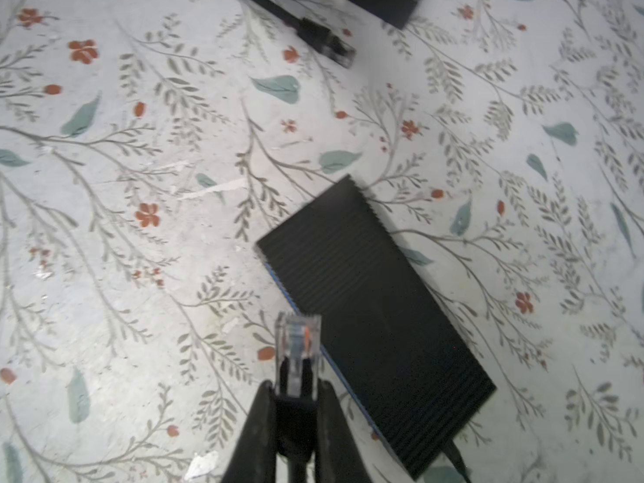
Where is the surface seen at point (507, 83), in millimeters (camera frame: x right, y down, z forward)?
(145, -117, 241)

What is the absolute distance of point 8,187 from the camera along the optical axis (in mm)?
147

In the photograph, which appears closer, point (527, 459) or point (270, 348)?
point (270, 348)

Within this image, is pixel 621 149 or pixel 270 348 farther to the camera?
pixel 621 149

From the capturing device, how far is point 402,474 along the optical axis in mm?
181

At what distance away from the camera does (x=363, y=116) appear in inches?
8.12

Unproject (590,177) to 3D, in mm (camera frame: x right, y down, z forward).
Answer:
(209, -48, 248)

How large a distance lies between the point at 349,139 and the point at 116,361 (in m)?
0.186

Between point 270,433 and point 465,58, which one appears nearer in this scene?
point 270,433

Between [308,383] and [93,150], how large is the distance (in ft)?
0.576

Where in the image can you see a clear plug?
[296,341]

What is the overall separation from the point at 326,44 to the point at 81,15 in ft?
0.513

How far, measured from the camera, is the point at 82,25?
0.166 m

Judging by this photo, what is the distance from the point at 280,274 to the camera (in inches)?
5.99

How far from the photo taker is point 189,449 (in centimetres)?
15.5

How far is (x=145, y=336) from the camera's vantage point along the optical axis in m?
0.156

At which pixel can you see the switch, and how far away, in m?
(375, 318), 0.162 m

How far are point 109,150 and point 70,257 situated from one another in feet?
0.200

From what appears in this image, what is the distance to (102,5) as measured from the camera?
6.72 inches
